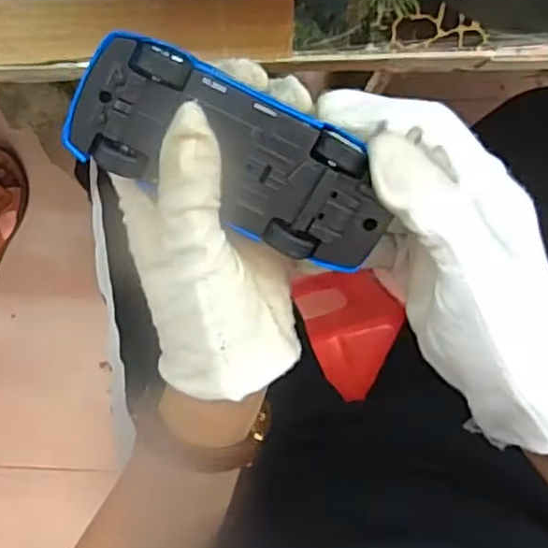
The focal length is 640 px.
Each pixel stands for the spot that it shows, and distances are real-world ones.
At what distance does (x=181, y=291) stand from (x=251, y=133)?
65 mm

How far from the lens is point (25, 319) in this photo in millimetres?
1030

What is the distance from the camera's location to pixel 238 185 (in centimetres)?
24.6

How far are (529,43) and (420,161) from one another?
0.14 meters

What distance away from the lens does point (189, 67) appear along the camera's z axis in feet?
0.74

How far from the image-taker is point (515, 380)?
0.843 feet

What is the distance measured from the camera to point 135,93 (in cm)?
22.7

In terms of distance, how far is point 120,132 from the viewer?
232 mm

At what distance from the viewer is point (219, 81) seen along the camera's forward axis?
230 millimetres

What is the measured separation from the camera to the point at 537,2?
0.34m

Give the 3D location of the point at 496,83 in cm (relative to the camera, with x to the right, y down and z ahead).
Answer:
(33.5, -29.9, 102.1)

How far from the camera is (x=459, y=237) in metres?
0.24

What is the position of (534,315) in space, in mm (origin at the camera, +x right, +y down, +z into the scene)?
(95, 13, 263)

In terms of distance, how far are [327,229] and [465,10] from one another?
6.34 inches

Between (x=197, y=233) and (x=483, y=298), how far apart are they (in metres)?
0.10

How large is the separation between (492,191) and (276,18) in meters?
0.15

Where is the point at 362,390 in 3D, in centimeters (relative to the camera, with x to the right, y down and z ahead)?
(7.6, 10.2, 63.4)
